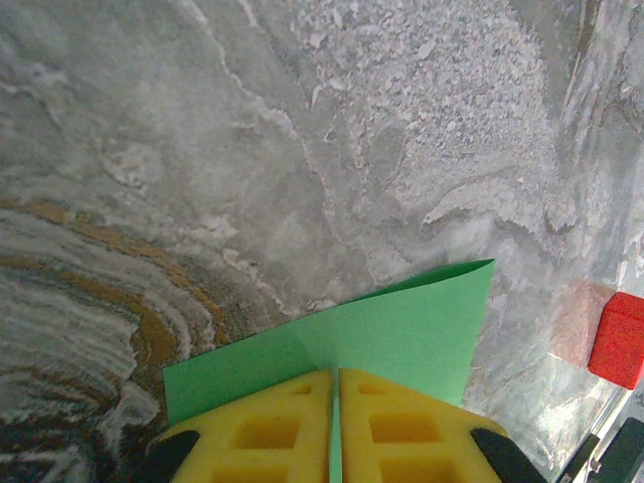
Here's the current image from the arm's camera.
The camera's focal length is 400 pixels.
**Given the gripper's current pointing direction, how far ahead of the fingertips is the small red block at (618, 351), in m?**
Approximately 0.151 metres

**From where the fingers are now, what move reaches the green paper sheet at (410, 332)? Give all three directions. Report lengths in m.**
Right by 0.021 metres / up by 0.002 metres / forward by 0.019 metres

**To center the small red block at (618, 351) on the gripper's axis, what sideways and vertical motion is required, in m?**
Right by 0.205 metres / down by 0.119 metres

